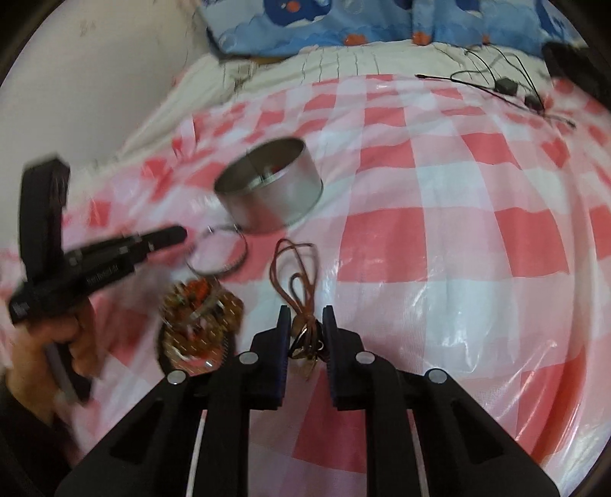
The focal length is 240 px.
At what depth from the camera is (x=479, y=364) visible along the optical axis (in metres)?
0.087

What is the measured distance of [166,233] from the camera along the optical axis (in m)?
0.178

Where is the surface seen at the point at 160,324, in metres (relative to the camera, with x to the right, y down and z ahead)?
(-0.124, 0.058, 0.166)

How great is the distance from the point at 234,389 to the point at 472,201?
179mm

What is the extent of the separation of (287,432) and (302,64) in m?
0.858

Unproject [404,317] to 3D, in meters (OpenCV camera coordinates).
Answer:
(0.053, 0.033, 0.117)

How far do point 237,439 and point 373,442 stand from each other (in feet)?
0.111

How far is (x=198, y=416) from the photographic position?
6.1 cm

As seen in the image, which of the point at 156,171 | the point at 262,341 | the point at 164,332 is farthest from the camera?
the point at 156,171

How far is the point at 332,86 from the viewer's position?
0.375 meters

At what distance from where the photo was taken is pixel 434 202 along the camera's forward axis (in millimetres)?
148

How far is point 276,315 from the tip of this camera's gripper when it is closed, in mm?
26

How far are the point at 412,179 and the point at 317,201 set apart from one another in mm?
87

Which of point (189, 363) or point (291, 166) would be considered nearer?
point (189, 363)

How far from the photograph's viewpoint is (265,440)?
0.098m

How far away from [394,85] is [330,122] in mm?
194

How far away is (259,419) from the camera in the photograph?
0.355 feet

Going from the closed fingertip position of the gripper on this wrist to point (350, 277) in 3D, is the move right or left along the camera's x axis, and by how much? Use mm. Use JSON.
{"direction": "right", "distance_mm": 26}

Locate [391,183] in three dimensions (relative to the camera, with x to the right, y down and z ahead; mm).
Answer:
(69, -59, 176)

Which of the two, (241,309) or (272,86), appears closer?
(241,309)

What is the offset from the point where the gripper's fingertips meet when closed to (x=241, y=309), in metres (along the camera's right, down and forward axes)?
(-0.047, 0.000, 0.026)

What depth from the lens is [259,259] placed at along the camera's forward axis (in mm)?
190

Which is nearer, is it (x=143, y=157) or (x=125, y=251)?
(x=125, y=251)

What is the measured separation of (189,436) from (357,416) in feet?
0.269

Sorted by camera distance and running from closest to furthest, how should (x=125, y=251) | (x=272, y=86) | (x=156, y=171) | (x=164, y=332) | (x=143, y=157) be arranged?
(x=125, y=251) < (x=164, y=332) < (x=156, y=171) < (x=143, y=157) < (x=272, y=86)

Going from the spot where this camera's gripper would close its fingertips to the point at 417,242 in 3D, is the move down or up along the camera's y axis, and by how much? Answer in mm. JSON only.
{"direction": "up", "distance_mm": 45}

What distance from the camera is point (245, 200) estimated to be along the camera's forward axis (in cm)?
18.3
